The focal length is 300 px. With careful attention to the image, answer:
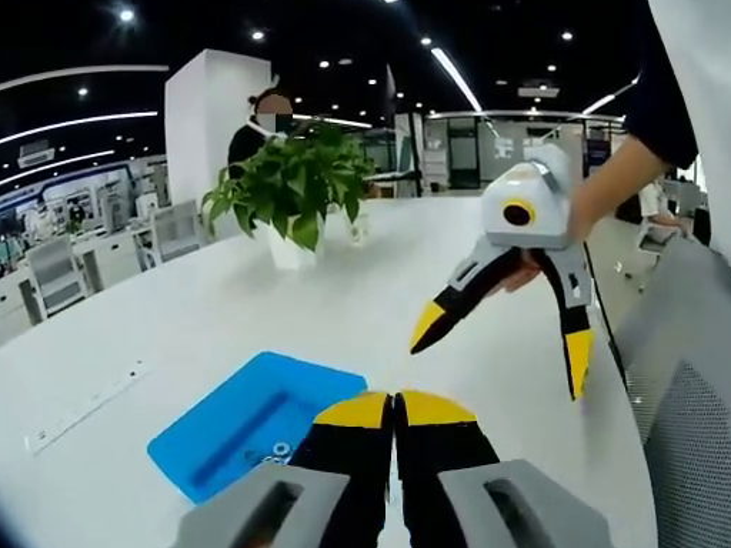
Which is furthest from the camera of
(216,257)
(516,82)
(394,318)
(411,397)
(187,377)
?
(516,82)

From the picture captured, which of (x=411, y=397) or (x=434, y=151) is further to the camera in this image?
(x=434, y=151)

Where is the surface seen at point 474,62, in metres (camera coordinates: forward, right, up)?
(3.586, 1.624, 3.268)

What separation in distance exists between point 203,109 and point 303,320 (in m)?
3.194

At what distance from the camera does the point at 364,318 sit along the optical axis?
1.460 ft

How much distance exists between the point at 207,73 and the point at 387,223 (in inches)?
117.17

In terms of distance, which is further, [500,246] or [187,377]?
[187,377]

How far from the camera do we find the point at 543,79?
12.368 ft

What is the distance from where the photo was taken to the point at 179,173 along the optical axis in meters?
2.984

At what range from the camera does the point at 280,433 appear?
24.7cm

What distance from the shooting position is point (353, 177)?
0.603 m

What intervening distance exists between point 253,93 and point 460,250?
3.534m

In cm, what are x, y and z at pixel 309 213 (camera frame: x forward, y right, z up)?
(59.3, -11.5, 12.1)

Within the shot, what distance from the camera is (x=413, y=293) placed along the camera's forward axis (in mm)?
512

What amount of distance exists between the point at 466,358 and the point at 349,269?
1.260 feet

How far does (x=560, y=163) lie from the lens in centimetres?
19.2

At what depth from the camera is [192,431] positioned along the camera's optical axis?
201 mm

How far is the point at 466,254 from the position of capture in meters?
0.669

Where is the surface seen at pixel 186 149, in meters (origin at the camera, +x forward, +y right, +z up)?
(2.810, -2.097, 1.382)

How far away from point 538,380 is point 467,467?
0.882 feet

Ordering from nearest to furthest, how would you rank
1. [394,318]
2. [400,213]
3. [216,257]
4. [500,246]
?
[500,246] < [394,318] < [216,257] < [400,213]

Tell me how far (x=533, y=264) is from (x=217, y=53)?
3748 millimetres

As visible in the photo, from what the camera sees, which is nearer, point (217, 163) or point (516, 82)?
point (217, 163)
